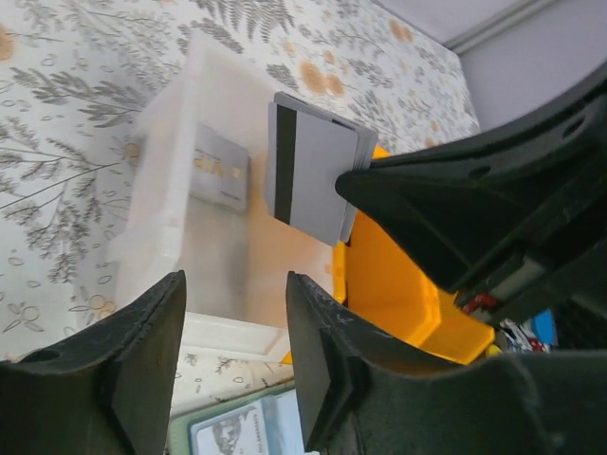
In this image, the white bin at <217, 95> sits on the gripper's left.
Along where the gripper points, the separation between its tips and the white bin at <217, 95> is 170 millimetres.
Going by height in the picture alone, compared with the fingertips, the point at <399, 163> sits higher.
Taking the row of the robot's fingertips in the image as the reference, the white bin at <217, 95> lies above it.
